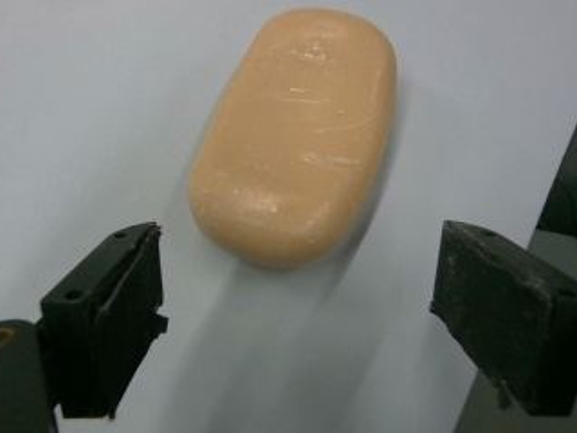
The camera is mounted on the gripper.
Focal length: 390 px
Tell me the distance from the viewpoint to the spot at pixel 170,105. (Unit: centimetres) 16.0 centimetres or so.
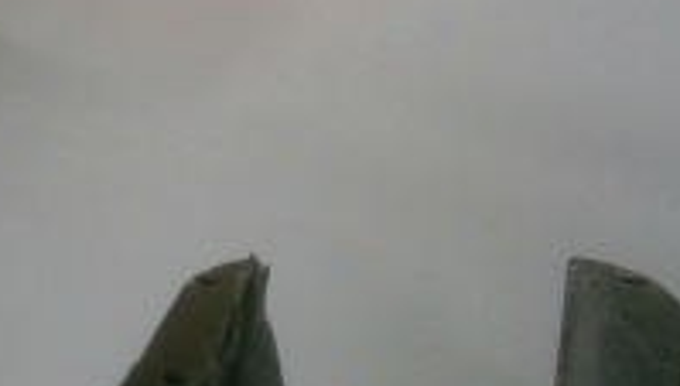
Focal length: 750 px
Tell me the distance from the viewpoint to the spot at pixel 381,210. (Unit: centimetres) 18.6 centimetres or so.
